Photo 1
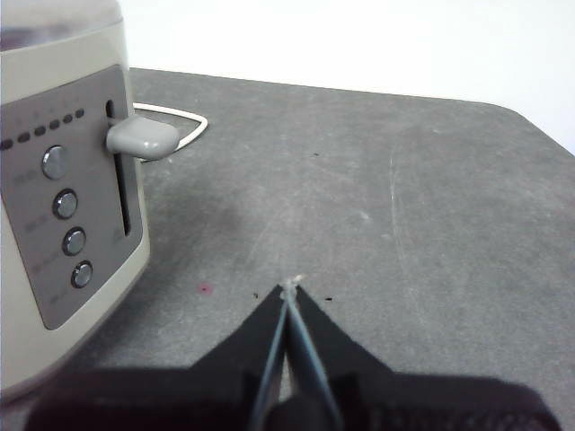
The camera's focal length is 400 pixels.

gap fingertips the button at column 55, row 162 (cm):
12
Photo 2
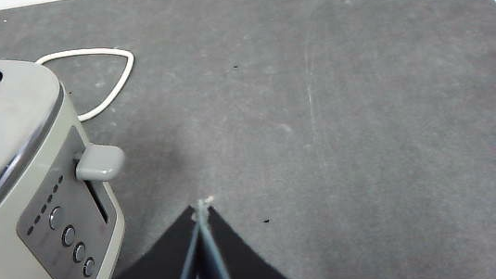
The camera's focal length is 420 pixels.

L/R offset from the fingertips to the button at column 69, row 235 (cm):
left: 9
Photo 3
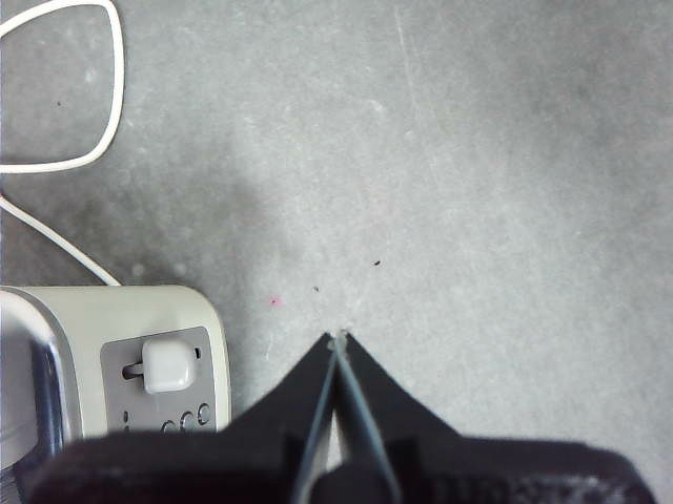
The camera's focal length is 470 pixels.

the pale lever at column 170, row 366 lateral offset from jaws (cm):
left: 9
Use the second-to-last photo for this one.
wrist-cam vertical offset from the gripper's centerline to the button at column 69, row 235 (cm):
down: 9
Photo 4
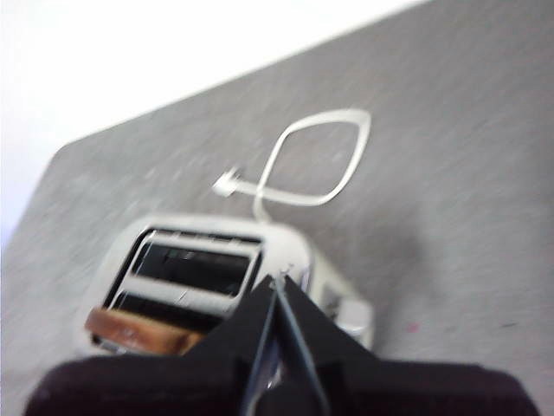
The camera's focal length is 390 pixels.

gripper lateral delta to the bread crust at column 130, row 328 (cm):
left: 12
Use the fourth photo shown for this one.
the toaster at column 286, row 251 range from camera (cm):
31
